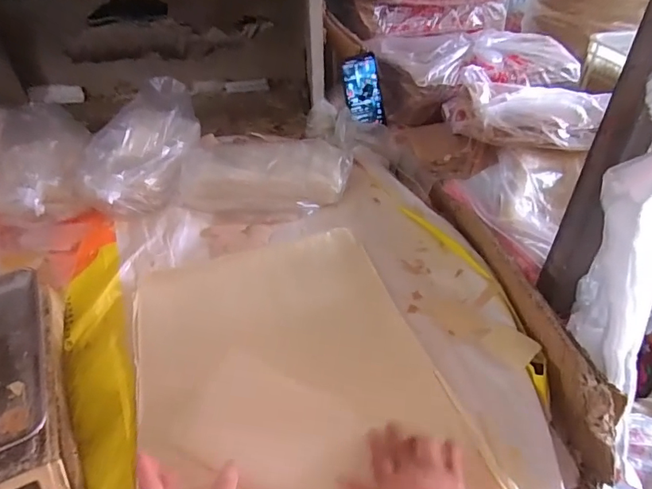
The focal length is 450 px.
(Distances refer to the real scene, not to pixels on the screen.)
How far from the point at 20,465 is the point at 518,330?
56.0 centimetres

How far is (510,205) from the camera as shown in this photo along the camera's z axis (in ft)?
2.135

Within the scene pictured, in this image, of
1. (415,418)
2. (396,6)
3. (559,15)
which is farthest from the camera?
(559,15)

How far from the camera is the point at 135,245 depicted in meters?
0.693

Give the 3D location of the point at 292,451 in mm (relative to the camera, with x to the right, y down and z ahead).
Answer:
(-34, 213, 464)

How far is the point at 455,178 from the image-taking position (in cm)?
77.8

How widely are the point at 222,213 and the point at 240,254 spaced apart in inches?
4.63

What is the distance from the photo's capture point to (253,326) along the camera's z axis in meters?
0.586

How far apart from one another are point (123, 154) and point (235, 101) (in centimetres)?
49.8

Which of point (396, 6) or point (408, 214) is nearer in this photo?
point (408, 214)

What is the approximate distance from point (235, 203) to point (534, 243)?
0.473m

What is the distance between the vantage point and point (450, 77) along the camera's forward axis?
90.4cm

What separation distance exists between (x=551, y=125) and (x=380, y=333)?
477mm

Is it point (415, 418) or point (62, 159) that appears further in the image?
point (62, 159)

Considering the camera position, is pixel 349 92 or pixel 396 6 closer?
pixel 349 92

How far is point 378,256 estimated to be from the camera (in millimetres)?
708

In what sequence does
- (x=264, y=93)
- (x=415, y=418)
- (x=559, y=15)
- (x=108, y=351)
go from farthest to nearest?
(x=559, y=15) > (x=264, y=93) > (x=108, y=351) > (x=415, y=418)

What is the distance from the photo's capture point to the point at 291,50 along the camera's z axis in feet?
4.092

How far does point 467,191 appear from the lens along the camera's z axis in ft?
2.349

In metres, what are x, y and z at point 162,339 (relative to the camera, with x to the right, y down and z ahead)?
(-0.206, 0.120, 0.570)

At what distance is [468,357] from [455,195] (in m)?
0.272

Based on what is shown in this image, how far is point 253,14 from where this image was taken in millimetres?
1193

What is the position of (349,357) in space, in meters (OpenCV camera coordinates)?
(0.029, 0.138, 0.551)
